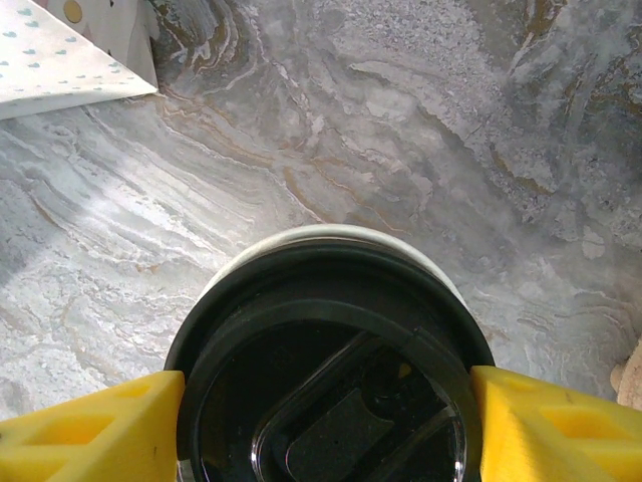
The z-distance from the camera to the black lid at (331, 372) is 89 millimeters.
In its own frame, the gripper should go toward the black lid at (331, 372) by 1 millimeter to the right and 7 millimeters up.
